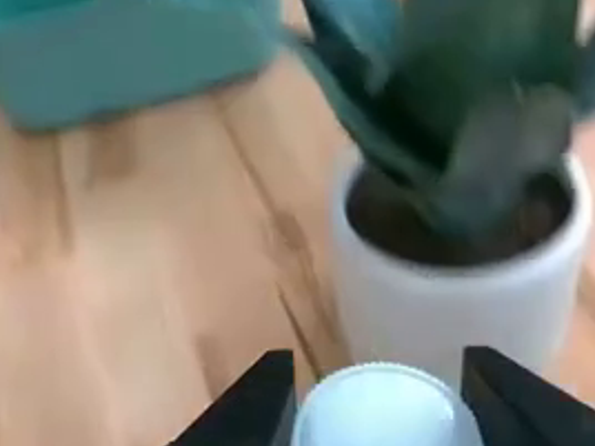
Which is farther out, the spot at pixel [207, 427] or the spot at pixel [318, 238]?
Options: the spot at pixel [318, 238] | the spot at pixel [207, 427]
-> the spot at pixel [318, 238]
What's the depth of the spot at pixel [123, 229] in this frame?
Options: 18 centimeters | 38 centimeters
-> 38 centimeters
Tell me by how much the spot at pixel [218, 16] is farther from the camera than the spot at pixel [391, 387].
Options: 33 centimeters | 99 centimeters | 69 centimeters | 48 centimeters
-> 33 centimeters
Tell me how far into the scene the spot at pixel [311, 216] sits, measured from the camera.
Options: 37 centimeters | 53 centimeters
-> 37 centimeters
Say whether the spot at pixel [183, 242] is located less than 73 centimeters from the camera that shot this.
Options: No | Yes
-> Yes
